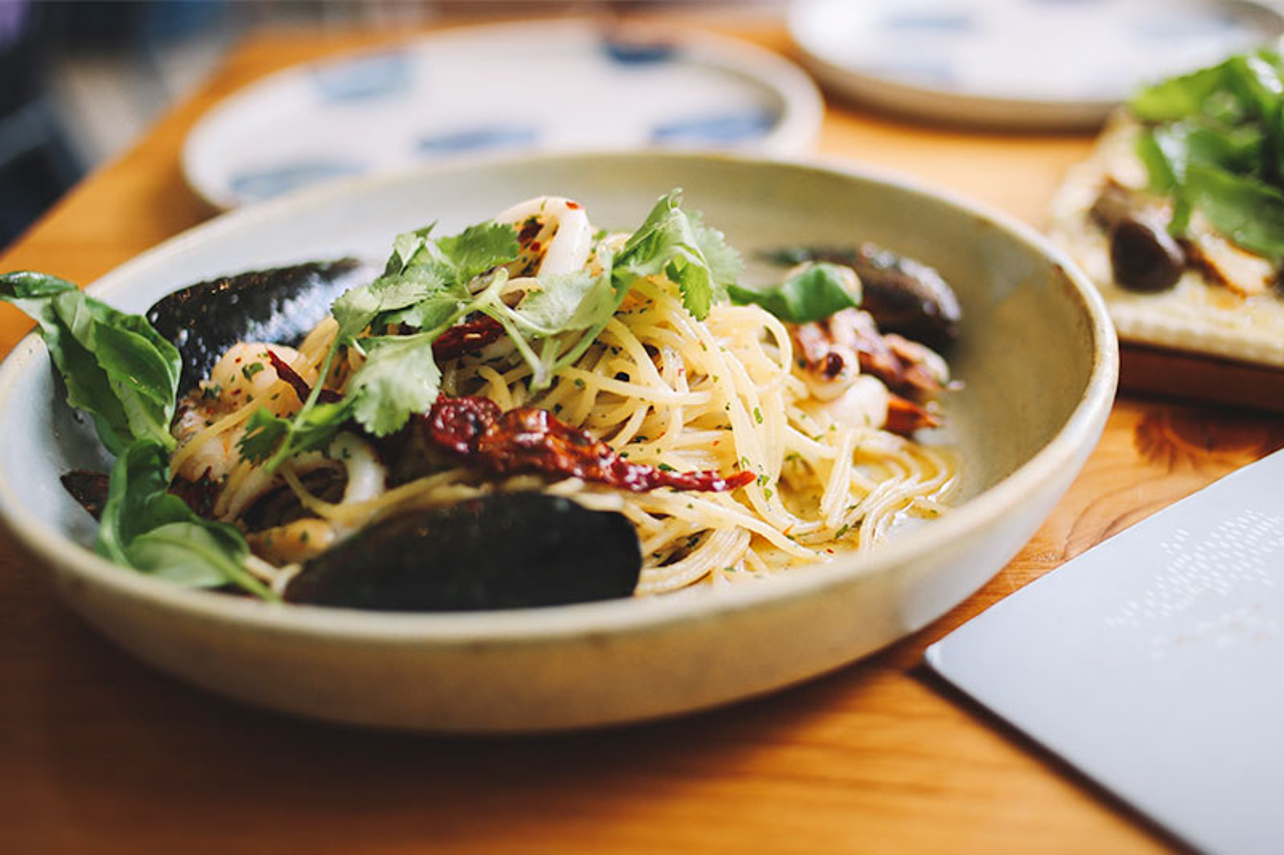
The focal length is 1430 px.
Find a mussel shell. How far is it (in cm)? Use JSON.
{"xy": [477, 557], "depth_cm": 24.1}
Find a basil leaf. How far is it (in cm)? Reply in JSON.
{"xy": [167, 528], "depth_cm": 25.5}
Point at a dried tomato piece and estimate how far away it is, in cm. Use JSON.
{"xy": [551, 448], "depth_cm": 26.7}
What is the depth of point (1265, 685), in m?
0.244
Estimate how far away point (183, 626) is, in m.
0.222
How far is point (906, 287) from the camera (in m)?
0.346
